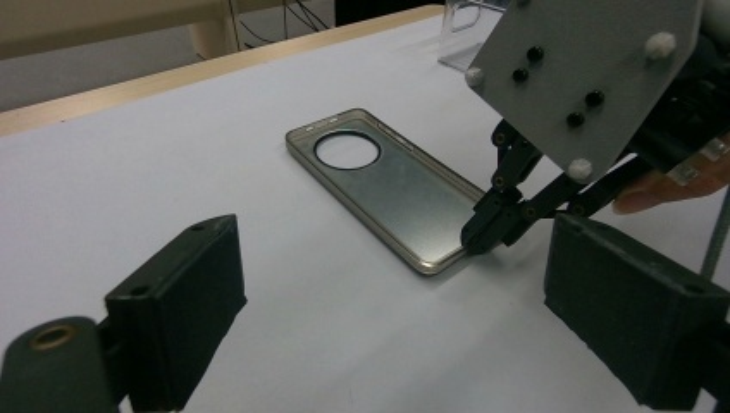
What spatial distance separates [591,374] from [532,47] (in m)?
0.159

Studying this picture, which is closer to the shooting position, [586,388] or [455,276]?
[586,388]

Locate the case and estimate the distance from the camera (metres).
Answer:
(386,184), 0.273 metres

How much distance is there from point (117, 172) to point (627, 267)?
1.019 feet

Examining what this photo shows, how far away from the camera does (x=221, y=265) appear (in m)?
0.084

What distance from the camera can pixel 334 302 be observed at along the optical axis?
7.99 inches

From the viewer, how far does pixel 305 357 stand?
18.0 cm

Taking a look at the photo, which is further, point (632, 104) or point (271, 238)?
point (271, 238)

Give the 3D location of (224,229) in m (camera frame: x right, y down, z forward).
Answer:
(-0.032, 0.005, 0.086)

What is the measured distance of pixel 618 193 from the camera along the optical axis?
0.163m

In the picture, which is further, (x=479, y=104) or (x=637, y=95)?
(x=479, y=104)

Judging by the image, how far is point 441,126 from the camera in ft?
1.106

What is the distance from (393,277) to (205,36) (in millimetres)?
2020

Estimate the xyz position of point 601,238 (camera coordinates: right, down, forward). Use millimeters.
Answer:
(50, 7, 79)

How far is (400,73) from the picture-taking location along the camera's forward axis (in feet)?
1.362

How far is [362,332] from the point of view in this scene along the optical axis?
0.190 metres

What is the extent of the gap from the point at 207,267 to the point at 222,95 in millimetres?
328

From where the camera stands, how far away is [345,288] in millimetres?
210
